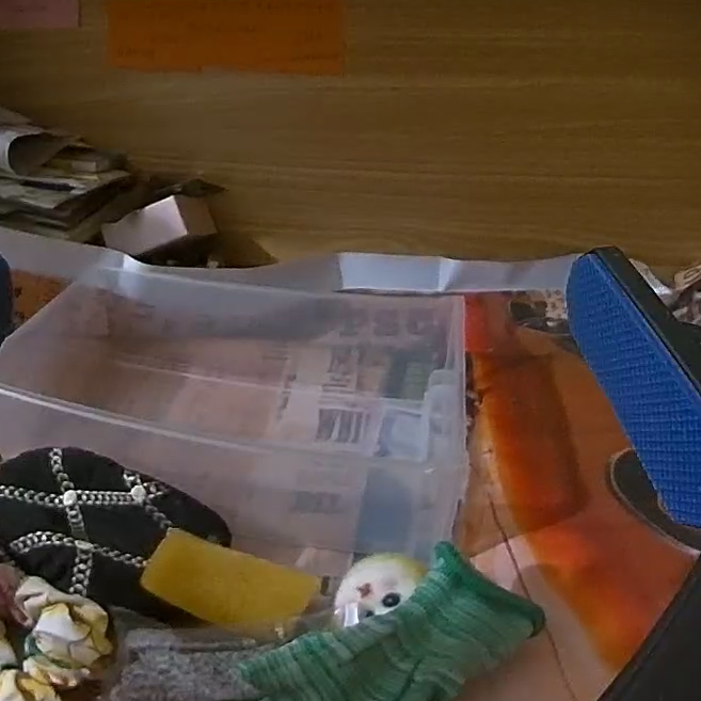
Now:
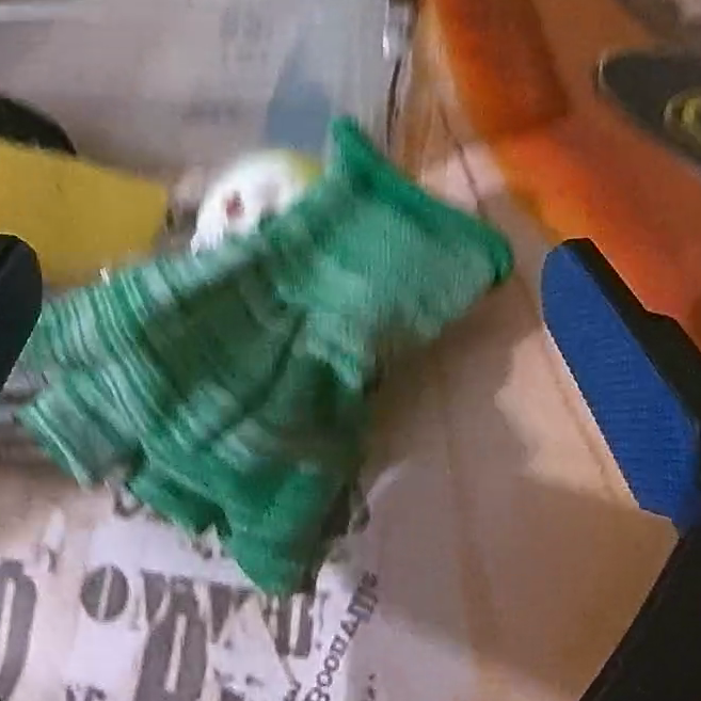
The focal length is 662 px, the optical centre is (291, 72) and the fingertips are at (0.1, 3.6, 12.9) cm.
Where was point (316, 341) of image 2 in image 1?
[429, 673]
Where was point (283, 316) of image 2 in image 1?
[408, 660]
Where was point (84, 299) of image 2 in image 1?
[288, 653]
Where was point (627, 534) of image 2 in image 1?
out of view
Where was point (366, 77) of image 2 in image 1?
[441, 487]
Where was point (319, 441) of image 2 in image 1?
out of view
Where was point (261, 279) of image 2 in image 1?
[396, 640]
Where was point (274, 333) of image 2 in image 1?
[403, 669]
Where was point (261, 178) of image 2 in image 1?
[383, 575]
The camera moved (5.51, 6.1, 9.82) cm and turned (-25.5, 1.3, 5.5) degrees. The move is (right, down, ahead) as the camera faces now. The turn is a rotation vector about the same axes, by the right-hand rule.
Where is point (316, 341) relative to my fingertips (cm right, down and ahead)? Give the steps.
Same point in image 1: (429, 673)
Lens distortion: too large to triangulate
Depth ≈ 13.6 cm
Right of the camera ≈ 0.5 cm
Down from the camera ≈ 5.9 cm
From the fingertips = (right, down, depth) − fingertips = (0.5, 5.9, 13.6) − (0.1, 3.6, 12.9) = (0.4, 2.3, 0.7) cm
Between the fingers? no
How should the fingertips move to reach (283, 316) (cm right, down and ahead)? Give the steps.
Same point in image 1: (408, 660)
Lens distortion: too large to triangulate
Depth ≈ 14.0 cm
Right of the camera ≈ -0.2 cm
Down from the camera ≈ 5.4 cm
From the fingertips = (right, down, depth) − fingertips = (-0.2, 5.4, 14.0) − (0.1, 3.6, 12.9) = (-0.3, 1.8, 1.1) cm
Between the fingers? no
